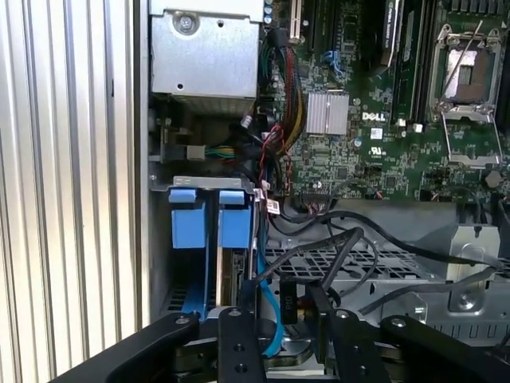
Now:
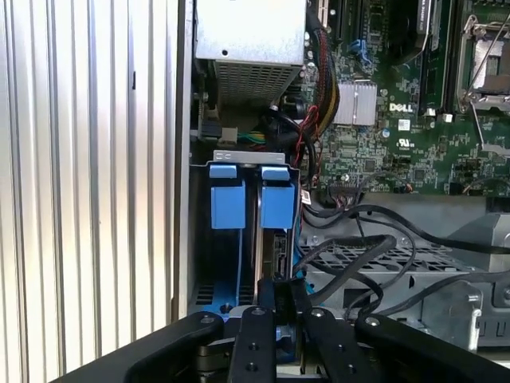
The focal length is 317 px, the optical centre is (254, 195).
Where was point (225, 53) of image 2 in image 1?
[180, 86]
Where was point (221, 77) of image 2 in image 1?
[184, 102]
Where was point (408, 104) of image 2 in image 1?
[381, 113]
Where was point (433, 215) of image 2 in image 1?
[404, 220]
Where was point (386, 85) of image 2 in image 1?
[360, 94]
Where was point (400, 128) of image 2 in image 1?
[372, 136]
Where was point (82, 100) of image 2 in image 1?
[61, 110]
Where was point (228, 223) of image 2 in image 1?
[188, 243]
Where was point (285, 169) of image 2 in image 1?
[241, 193]
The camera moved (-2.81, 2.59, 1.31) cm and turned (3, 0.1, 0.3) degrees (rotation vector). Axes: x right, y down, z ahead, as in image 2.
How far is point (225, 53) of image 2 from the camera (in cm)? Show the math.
Same point in image 1: (180, 86)
Lens distortion: small
With the camera's turn undone = (180, 86) rotated by (-3, -0.1, -0.3) degrees = (180, 105)
Shift in y = 105 - 53 = 52 px
Pixels from centre = 105 - 195 = -90 px
Depth = (focal length * move down - pixels from centre * move ahead) / shift = (317 * 2.59 - (-90) * 1.31) / 52 = (821.03 - (-117.9)) / 52 = 938.93 / 52 = 18.1 cm
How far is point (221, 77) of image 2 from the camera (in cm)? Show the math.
Same point in image 1: (184, 102)
Lens distortion: small
With the camera's turn undone = (184, 102) rotated by (-3, -0.1, -0.3) degrees = (184, 120)
Shift in y = 120 - 77 = 43 px
Pixels from centre = 120 - 195 = -75 px
Depth = (focal length * move down - pixels from centre * move ahead) / shift = (317 * 2.59 - (-75) * 1.31) / 43 = (821.03 - (-98.25)) / 43 = 919.28 / 43 = 21.4 cm
